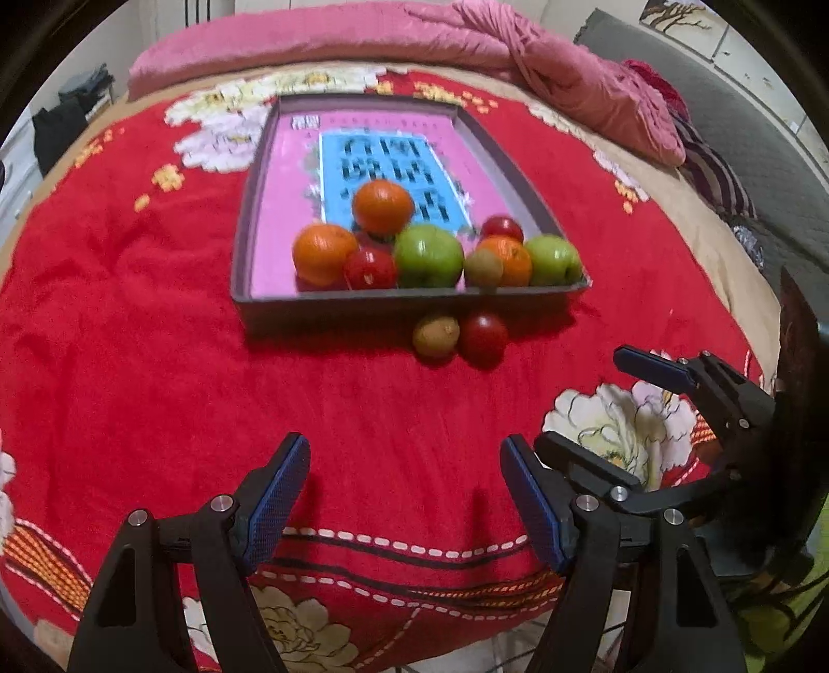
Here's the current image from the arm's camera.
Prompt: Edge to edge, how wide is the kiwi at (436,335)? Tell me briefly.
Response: Around 2.6 centimeters across.

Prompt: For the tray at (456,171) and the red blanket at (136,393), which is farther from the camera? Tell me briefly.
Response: Probably the tray.

